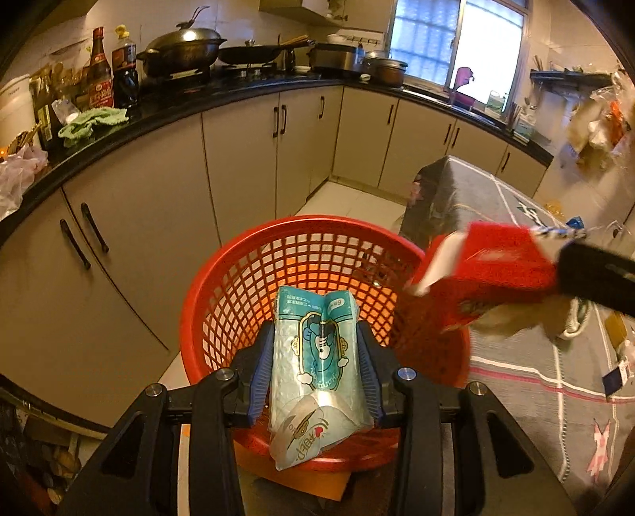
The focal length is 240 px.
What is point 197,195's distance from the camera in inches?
24.35

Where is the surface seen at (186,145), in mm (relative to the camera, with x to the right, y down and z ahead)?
(-322, -296, 495)

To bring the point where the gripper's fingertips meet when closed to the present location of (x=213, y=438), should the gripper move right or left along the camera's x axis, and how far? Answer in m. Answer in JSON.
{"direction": "left", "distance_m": 0.027}

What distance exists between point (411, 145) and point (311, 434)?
159.4 cm

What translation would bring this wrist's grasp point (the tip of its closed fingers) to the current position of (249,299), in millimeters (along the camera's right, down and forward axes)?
(-63, -1, 97)

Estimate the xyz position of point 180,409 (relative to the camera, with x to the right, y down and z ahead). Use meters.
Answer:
(-0.045, 0.048, 0.061)

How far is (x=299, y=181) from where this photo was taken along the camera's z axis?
4.134 ft

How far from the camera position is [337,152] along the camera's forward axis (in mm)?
1566

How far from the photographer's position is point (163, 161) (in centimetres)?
45.2

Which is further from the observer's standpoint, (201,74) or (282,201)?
(282,201)

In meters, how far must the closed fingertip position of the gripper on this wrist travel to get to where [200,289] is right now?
0.089

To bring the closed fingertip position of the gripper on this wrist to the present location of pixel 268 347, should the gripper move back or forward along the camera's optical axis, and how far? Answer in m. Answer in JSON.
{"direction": "back", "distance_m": 0.030}

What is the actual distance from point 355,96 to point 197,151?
3.825 ft

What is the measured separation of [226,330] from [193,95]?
24.78 inches

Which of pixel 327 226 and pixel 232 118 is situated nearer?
pixel 327 226

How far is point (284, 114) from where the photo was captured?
83.6cm

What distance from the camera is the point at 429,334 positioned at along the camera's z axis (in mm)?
181

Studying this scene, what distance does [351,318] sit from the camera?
0.117 meters

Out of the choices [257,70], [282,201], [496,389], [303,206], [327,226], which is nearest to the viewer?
[496,389]

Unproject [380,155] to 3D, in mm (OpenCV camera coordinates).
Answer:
(428, -714, 1452)

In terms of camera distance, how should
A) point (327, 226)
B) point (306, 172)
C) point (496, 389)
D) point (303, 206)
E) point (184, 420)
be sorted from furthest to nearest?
point (303, 206), point (306, 172), point (327, 226), point (496, 389), point (184, 420)

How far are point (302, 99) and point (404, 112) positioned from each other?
0.690m

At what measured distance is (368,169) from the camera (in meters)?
1.557

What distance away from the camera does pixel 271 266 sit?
23.9 cm

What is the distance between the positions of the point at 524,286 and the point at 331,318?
0.090 m

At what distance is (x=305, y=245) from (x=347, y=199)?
1433mm

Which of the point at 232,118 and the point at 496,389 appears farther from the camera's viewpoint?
the point at 232,118
